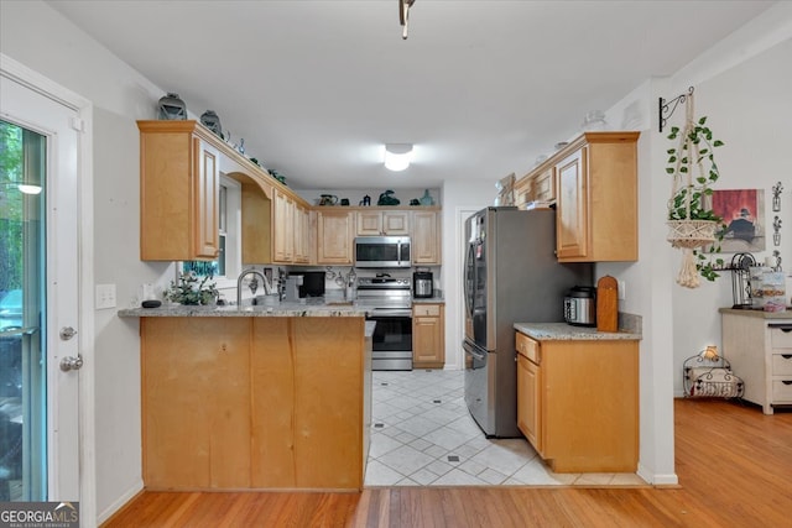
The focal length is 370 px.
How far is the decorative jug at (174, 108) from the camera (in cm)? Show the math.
Edges: (157, 106), (186, 106)
Physical size ~ 17.1 cm
Size in the image = 186 - 157 = 29 px
Depth = focal length * physical size / size in the image = 370 * 17.1 / 29 = 218.2 cm
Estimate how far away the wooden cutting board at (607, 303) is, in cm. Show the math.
Edges: (607, 275), (607, 332)
Physical size ~ 37.6 cm
Size in the image = 332 - 275 = 57 px
Depth = focal length * physical size / size in the image = 370 * 37.6 / 57 = 244.1 cm
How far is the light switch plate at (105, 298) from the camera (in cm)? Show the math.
Edges: (105, 283), (105, 309)
Physical size ~ 13.1 cm
Size in the image = 309 - 283 = 26 px
Depth = focal length * physical size / size in the image = 370 * 13.1 / 26 = 186.4 cm
